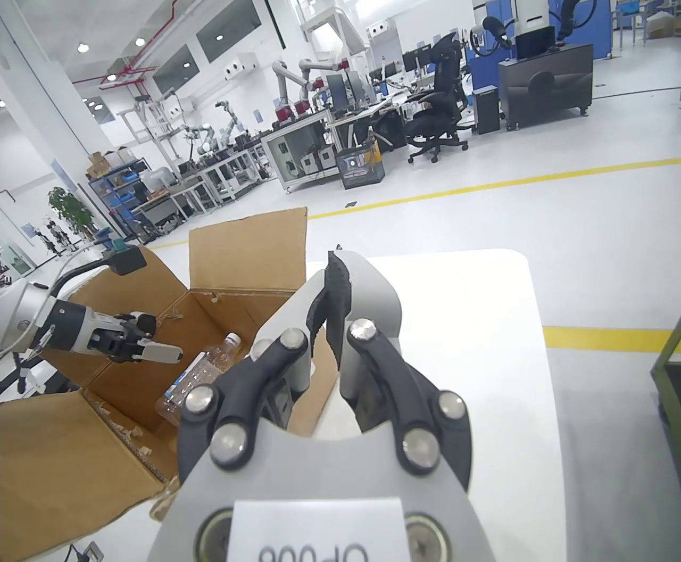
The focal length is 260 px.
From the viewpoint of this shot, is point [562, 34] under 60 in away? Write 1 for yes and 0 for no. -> 0
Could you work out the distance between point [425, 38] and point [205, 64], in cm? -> 492.2 cm
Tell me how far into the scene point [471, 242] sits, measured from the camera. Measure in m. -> 1.517 m
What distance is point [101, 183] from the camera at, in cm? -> 465.5 cm
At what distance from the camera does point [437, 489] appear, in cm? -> 5.1 cm
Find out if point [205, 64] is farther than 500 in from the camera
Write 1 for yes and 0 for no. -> 0
